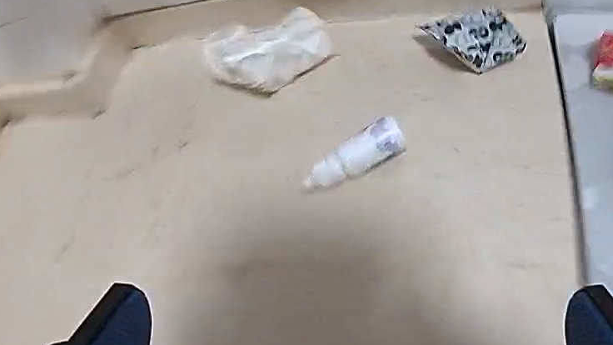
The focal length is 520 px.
Once the picture is rotated 180 degrees, which would have the smaller top-origin y pixel value, the small white bottle at (358, 152) or the black-and-white patterned wrapper?
Answer:
the small white bottle
If a spotlight sweeping sideways lit the black-and-white patterned wrapper first and then the small white bottle at (358, 152), which way was it moving, left or right?
Answer:
left
If a laser pointer's dot moved from the black-and-white patterned wrapper to the crumpled white tissue on a screen displaying this picture, would it travel right or left?
Answer:
left
With x increasing toward the image's left edge, which of the crumpled white tissue or the small white bottle at (358, 152) has the smaller x?
Answer:
the small white bottle
